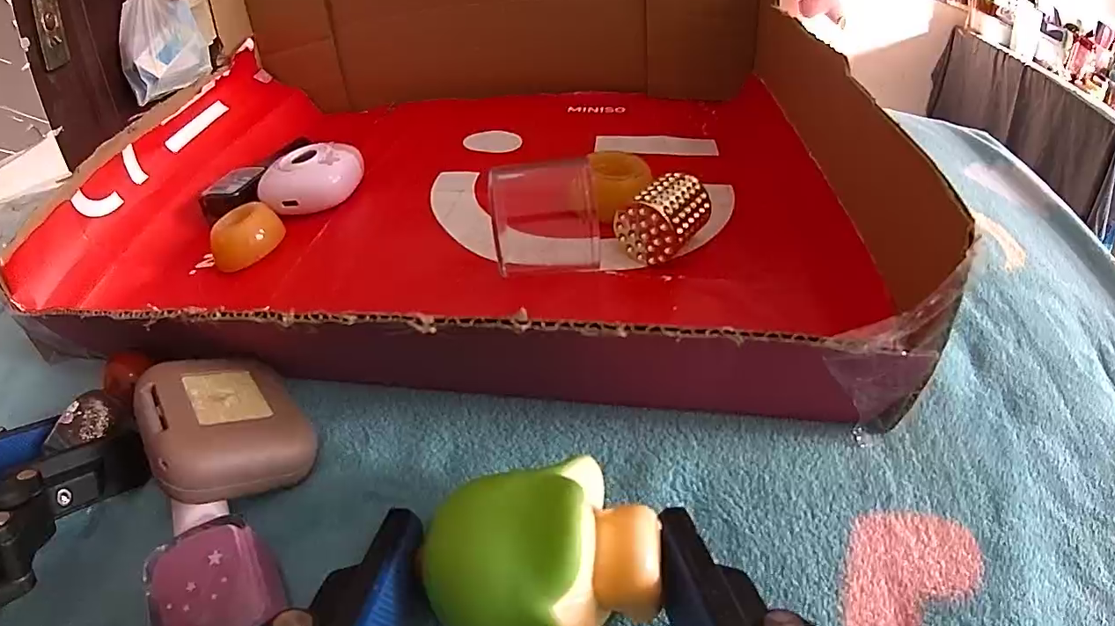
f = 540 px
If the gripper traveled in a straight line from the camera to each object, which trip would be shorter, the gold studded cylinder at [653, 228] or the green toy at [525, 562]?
The green toy
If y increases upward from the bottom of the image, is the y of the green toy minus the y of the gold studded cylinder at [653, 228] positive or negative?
Negative
